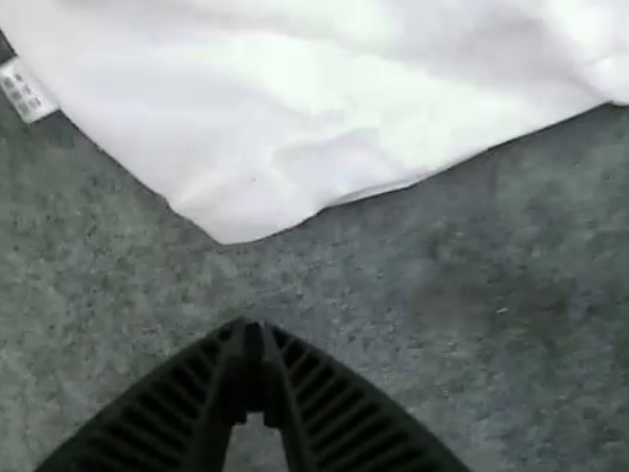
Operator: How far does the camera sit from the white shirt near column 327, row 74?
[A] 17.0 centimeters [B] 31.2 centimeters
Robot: A
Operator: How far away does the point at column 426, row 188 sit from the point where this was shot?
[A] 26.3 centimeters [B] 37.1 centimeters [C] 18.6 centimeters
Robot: C
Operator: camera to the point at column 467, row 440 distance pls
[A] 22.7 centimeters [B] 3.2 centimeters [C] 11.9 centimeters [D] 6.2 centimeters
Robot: A
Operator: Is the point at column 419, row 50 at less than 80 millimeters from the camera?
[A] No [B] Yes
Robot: A
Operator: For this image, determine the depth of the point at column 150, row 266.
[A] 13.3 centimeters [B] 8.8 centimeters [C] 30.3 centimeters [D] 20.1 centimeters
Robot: D
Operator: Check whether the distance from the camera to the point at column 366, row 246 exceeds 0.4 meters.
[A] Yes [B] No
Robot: B
